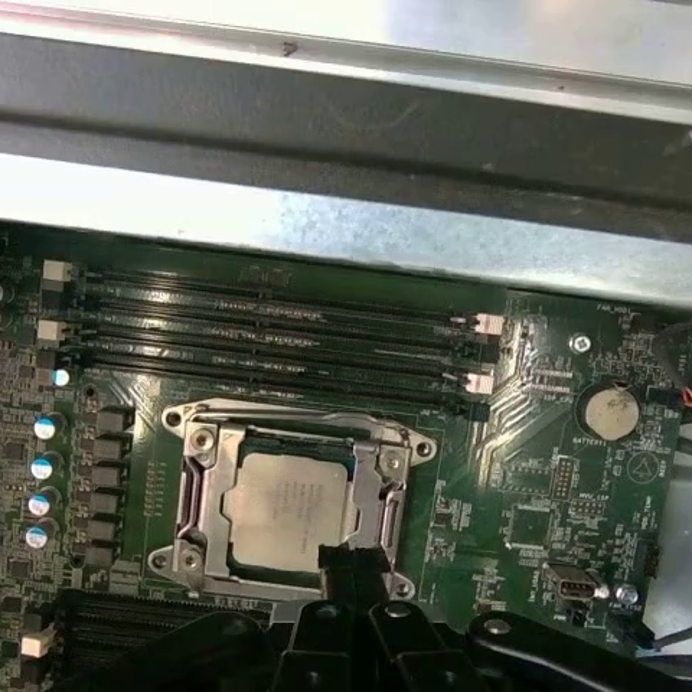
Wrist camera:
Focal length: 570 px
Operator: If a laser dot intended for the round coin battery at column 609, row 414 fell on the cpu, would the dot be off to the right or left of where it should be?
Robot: left
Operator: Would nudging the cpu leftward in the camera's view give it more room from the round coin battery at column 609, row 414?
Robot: yes
